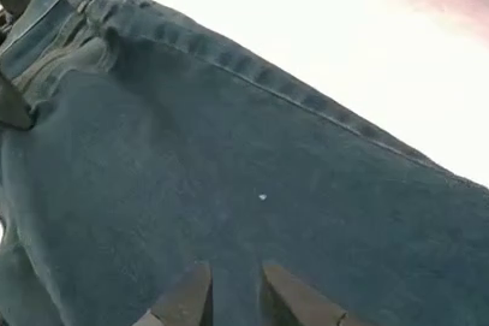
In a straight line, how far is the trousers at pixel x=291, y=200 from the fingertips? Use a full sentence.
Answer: Right now, the trousers at pixel x=291, y=200 is 13.8 centimeters from the gripper tips.
